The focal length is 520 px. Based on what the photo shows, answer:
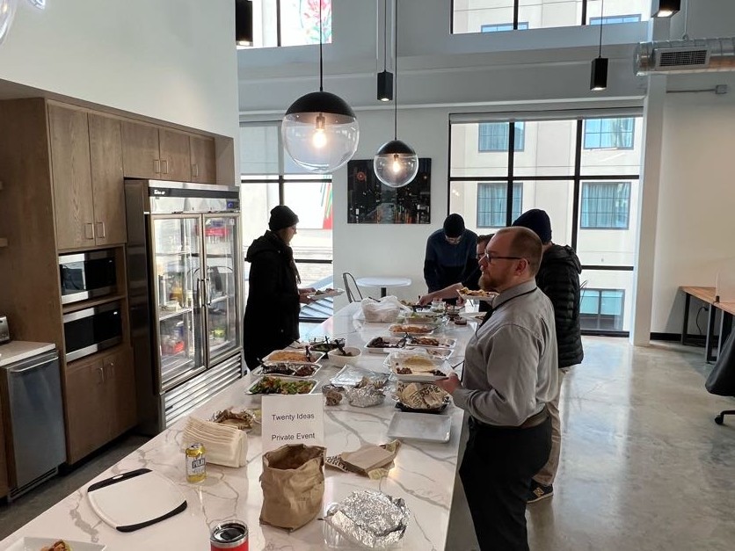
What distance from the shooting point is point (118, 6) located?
332 cm

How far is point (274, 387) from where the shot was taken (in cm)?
219

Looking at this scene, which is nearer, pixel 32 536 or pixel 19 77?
pixel 32 536

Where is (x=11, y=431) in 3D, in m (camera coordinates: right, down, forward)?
(-1.93, 0.85, 2.83)

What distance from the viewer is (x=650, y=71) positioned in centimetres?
503

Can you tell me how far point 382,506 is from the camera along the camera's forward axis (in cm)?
133

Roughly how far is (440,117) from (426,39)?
3.37 feet

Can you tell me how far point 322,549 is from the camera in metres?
1.26

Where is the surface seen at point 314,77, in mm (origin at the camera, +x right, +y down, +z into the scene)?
(-706, -2625, 6914)

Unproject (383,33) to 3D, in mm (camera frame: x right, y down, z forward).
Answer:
(210, -3120, 6723)

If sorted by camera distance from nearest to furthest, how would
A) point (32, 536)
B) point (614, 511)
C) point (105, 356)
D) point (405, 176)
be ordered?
1. point (32, 536)
2. point (614, 511)
3. point (105, 356)
4. point (405, 176)

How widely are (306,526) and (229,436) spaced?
1.40 ft

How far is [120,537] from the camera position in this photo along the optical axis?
4.28 feet

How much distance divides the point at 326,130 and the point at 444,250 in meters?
2.51

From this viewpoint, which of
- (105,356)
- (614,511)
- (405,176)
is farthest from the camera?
(405,176)

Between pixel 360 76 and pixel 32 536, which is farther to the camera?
pixel 360 76

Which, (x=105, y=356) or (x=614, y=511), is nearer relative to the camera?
(x=614, y=511)

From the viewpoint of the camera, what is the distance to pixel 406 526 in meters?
1.31

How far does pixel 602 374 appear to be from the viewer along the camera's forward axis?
17.4 ft

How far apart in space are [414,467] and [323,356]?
44.7 inches

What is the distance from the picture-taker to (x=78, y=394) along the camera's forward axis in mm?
3311

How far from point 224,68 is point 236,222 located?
4.40 ft

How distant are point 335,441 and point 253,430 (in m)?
0.31
